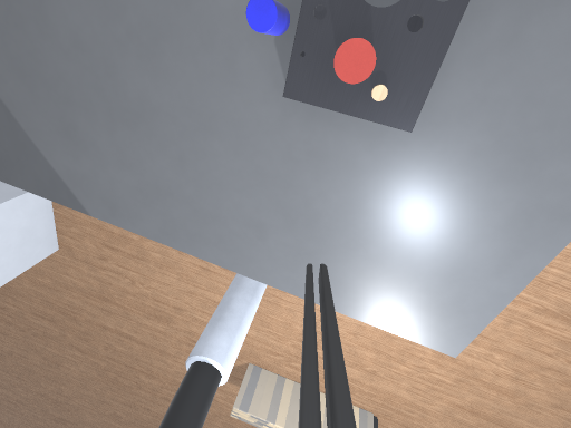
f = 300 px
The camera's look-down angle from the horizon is 59 deg.
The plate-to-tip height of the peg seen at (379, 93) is 0.6cm.
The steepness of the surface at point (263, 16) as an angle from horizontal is 0 deg.
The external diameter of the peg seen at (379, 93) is 1.4cm.
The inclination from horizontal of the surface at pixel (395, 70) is 0 deg.
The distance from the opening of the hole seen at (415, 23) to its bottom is 0.8cm.
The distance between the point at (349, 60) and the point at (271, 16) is 8.0cm.
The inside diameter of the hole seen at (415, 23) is 1.3cm.
